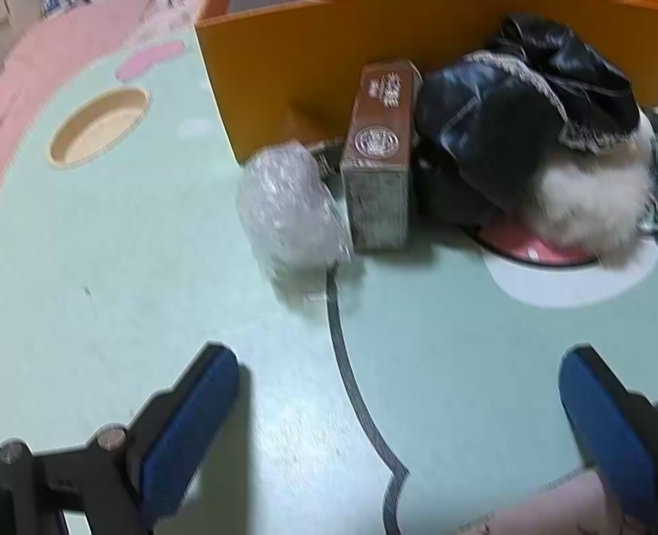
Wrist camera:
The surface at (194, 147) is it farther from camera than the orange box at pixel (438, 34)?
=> yes
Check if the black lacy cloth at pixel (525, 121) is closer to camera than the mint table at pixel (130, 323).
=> yes
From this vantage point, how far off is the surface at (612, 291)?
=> 11.9 centimetres
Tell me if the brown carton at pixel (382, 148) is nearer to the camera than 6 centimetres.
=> no
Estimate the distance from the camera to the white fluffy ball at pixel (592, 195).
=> 11.1 centimetres
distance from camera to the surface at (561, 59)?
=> 10.4 centimetres
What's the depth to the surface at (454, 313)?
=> 12.5 centimetres
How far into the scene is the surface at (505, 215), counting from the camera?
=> 14.1 centimetres
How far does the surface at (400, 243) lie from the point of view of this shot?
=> 13.7 centimetres
